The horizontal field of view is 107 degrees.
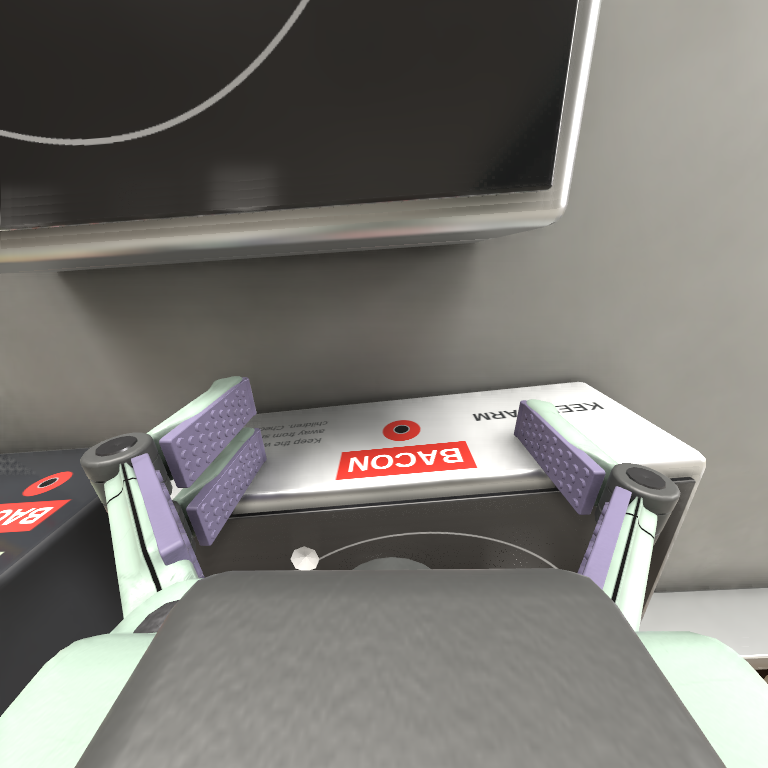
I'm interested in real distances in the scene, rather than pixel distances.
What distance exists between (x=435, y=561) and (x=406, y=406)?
0.08 metres

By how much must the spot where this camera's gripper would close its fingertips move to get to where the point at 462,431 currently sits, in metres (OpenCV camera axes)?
(0.038, 0.008, 0.011)

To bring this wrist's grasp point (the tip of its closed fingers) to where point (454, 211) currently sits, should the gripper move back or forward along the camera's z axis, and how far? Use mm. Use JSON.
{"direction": "back", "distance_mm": 55}

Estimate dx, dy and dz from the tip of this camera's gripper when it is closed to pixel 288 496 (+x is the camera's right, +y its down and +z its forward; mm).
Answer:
(-42, 31, -13)

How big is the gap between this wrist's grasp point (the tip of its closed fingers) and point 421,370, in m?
0.06

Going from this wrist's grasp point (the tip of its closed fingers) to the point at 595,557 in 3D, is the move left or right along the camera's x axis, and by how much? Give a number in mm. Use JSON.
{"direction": "right", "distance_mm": 44}

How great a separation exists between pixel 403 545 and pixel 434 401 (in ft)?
0.27

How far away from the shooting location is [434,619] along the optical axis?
0.058ft

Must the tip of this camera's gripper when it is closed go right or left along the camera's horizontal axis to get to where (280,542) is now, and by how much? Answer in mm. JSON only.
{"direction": "left", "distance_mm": 47}

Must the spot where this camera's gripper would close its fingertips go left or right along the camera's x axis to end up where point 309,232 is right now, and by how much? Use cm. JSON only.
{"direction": "left", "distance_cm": 2.2}

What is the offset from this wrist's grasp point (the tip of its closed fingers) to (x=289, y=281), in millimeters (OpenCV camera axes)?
(-55, -74, 28)

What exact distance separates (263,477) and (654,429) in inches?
7.02

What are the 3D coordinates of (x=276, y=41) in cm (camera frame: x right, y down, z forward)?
(-2.3, -7.5, 6.2)

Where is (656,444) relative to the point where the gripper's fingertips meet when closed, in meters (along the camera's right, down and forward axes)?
(0.113, 0.009, -0.013)

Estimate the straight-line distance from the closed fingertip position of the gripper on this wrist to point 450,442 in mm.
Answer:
33

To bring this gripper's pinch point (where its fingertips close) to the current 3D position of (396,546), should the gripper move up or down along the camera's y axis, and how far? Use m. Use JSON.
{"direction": "down", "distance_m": 0.055}

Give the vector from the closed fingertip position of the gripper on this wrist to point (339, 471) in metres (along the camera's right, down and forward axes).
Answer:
(-0.021, 0.023, -0.006)

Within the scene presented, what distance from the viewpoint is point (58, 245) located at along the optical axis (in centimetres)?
8.1

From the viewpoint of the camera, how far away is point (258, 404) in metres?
0.19

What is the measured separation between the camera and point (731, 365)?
0.583 ft
